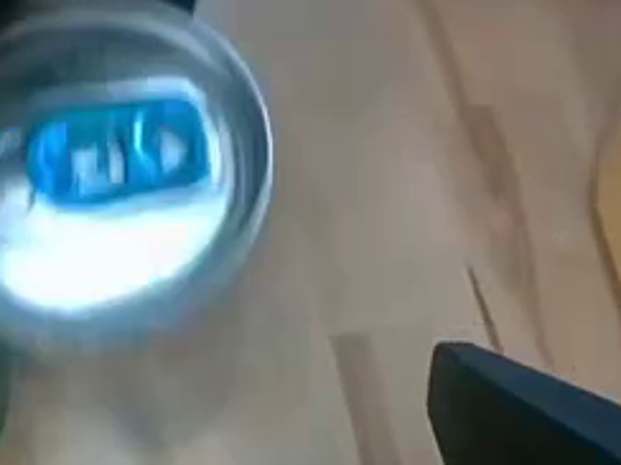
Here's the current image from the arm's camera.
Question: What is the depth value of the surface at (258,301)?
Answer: 0.24 meters

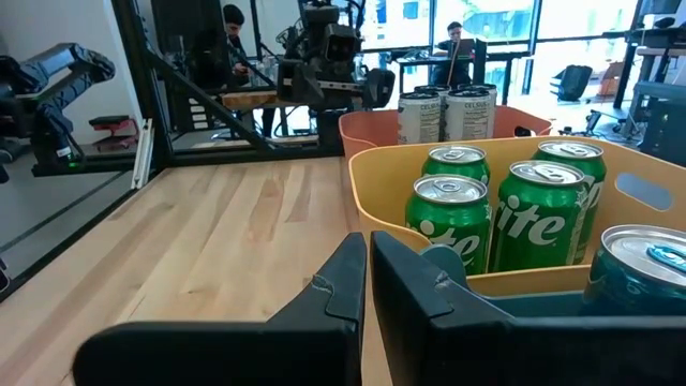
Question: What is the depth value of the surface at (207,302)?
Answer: 0.36 meters

